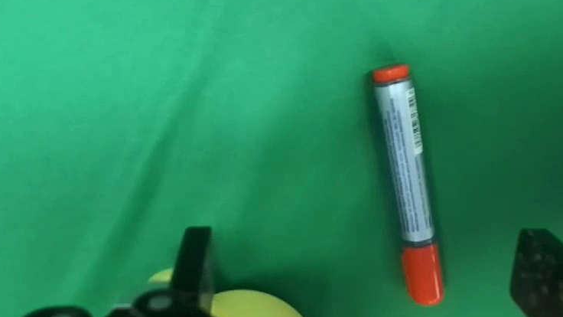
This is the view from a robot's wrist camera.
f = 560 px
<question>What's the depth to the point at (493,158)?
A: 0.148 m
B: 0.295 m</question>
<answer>B</answer>
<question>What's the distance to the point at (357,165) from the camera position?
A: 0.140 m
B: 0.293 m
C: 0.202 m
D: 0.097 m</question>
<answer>B</answer>
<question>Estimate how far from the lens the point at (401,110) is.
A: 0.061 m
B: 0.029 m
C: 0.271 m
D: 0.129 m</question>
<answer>C</answer>
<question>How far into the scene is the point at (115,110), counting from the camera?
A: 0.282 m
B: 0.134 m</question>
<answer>A</answer>
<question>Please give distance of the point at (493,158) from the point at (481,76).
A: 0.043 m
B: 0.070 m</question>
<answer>A</answer>
